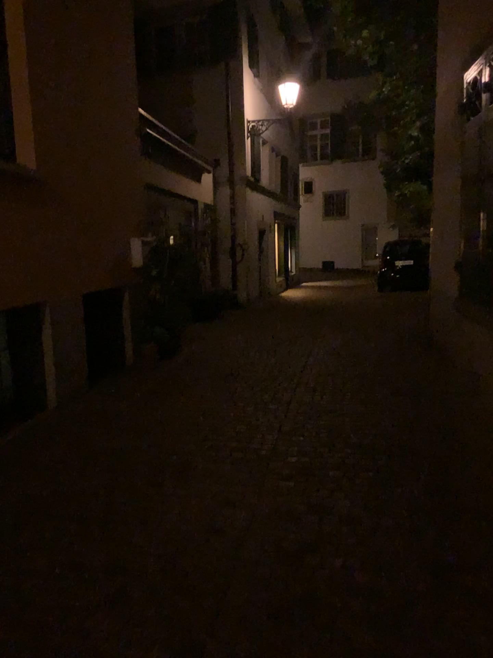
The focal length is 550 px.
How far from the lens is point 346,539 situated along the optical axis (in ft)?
8.96

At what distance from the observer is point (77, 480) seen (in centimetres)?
342

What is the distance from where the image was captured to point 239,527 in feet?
9.45

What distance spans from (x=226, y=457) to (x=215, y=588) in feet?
4.66

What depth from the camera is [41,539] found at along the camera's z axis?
2764mm

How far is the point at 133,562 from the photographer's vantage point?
2.57m

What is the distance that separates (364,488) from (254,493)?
663 millimetres

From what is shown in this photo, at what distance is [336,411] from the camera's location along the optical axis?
15.6ft

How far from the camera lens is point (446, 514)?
2924 mm

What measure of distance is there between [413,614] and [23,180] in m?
3.98

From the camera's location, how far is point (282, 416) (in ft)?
15.3

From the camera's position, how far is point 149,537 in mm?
2779

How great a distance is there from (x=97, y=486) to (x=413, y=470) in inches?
78.2

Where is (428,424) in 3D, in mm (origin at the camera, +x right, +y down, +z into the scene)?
(1456, 812, 4332)

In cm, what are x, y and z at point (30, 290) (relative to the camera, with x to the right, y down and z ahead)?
(-177, -26, 450)

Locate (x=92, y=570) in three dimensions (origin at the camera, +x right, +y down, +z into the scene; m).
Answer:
(-0.70, 1.14, 2.51)

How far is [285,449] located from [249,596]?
5.34ft
